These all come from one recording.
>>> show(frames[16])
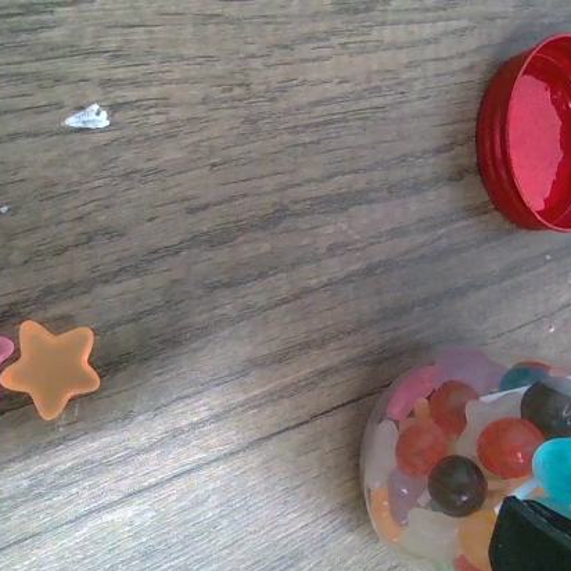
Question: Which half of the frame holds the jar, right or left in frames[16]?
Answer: Right

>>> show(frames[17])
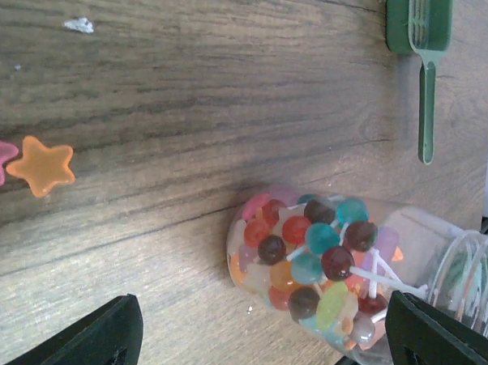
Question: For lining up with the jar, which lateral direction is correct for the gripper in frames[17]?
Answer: Right

